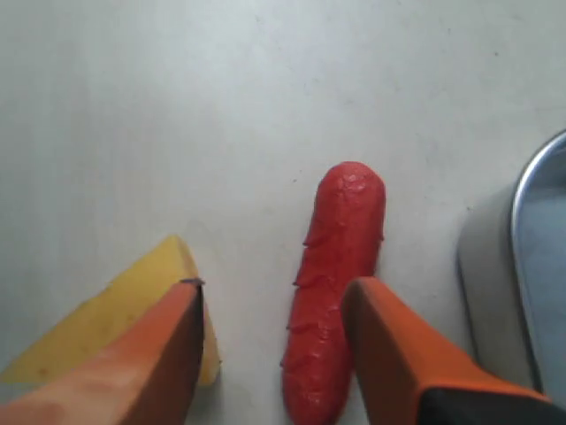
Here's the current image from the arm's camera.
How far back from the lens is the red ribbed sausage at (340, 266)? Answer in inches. ~6.1 inches
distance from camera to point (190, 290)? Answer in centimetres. ~10.4 centimetres
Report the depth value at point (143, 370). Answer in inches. ~2.9 inches
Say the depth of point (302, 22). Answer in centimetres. ~20.9 centimetres
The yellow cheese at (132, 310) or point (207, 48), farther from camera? point (207, 48)
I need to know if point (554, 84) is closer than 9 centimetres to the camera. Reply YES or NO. NO
